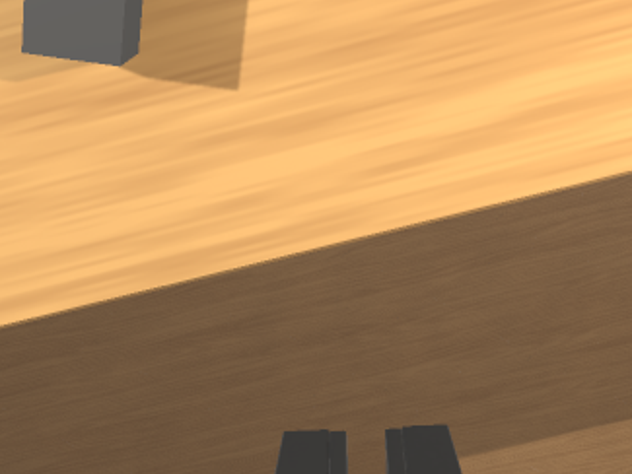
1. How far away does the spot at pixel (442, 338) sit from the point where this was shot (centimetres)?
It's about 104 centimetres away.
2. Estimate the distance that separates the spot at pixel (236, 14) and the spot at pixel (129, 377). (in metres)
Straight line: 0.79 metres.
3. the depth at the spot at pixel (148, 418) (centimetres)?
I'd say 108 centimetres.
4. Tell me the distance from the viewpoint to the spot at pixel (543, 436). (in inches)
The camera is 42 inches from the spot at pixel (543, 436).
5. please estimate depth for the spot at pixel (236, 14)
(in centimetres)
Its depth is about 33 centimetres.
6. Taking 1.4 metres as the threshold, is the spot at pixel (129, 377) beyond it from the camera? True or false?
false
